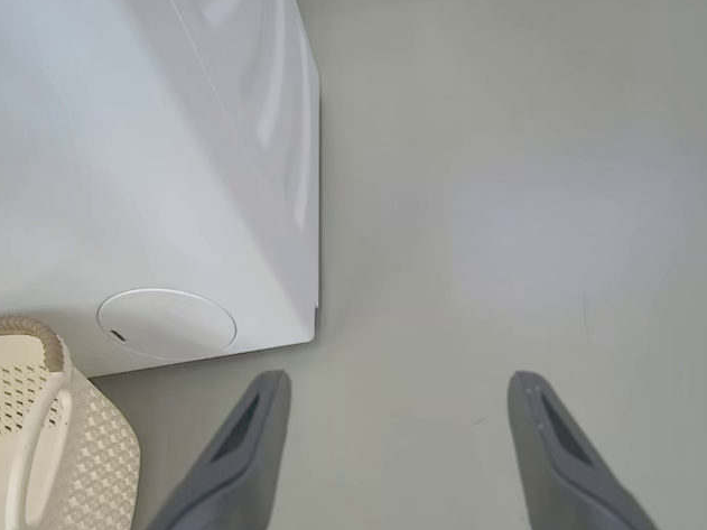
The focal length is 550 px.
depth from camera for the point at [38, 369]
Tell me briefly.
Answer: Somewhere near 44.1 centimeters.
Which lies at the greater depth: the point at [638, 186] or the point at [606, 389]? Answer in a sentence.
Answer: The point at [638, 186] is deeper.
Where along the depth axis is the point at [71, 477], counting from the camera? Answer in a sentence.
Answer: It's roughly 35.4 centimeters from the lens.
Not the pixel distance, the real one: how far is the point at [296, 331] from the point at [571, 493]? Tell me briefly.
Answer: Roughly 39.7 centimeters in a straight line.
